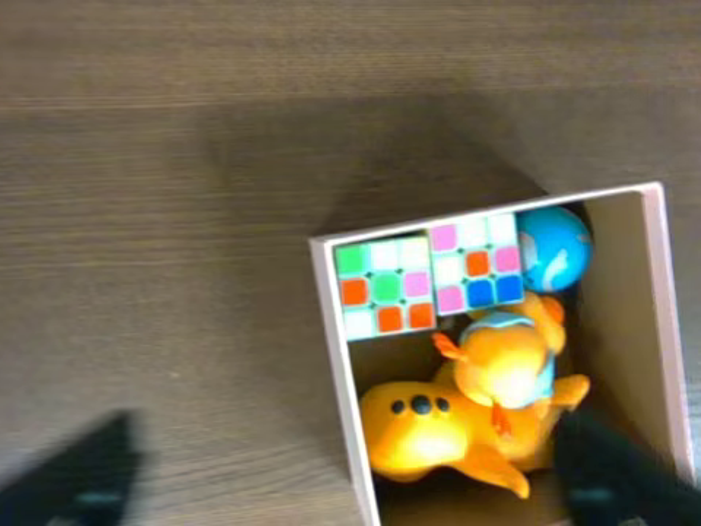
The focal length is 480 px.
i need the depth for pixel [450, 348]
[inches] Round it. approximately 11 in
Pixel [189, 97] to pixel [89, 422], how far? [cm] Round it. approximately 23 cm
